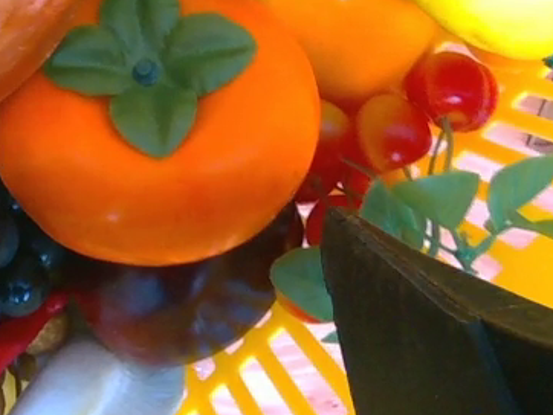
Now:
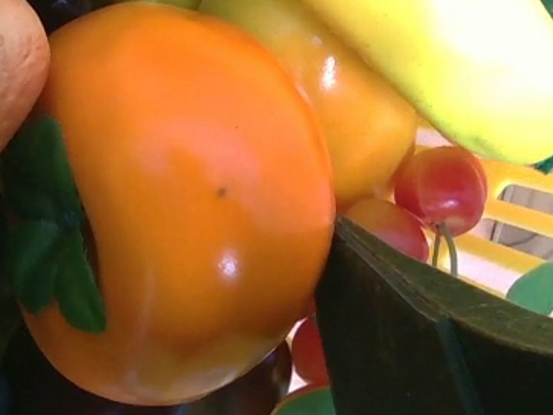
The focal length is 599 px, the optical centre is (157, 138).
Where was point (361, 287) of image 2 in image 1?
on the gripper
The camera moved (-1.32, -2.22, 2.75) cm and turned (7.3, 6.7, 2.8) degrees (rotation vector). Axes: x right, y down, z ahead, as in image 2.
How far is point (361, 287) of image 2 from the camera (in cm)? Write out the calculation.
Match in image 1: it moves with the camera, so can't triangulate
Depth by eye ≈ 10.7 cm
